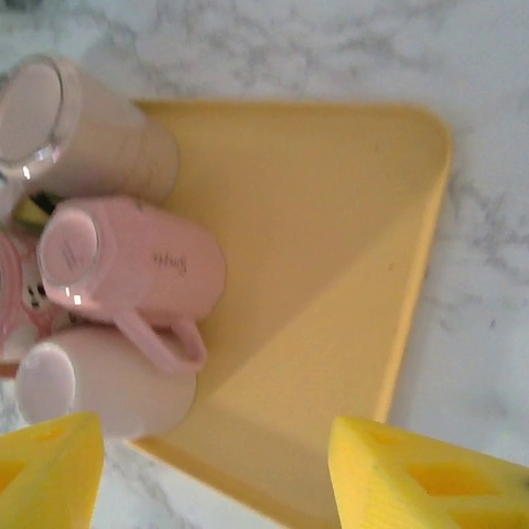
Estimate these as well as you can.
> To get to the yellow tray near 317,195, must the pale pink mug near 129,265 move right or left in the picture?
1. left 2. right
2
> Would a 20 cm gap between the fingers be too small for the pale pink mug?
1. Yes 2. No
2
